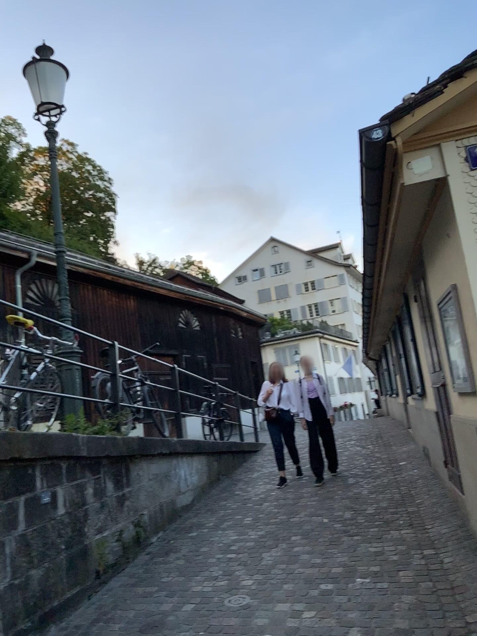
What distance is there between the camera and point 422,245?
4289 mm

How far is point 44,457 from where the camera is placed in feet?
12.4

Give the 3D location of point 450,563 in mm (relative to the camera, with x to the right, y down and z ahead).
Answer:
(1538, 1832, 3842)

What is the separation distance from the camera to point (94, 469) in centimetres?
449

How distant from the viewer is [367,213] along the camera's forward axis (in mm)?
4281

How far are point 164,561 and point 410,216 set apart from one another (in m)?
3.54

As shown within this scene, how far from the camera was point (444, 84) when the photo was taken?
10.1 feet

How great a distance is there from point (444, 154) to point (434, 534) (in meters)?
3.10

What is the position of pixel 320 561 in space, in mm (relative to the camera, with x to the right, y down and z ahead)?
(657, 1981, 4195)

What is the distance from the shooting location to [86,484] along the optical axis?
4348 mm

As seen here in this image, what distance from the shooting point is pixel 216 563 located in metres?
4.43

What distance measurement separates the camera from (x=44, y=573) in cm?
365

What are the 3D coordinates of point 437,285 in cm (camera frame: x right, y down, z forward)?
(151, -19, 401)

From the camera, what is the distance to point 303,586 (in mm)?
3777
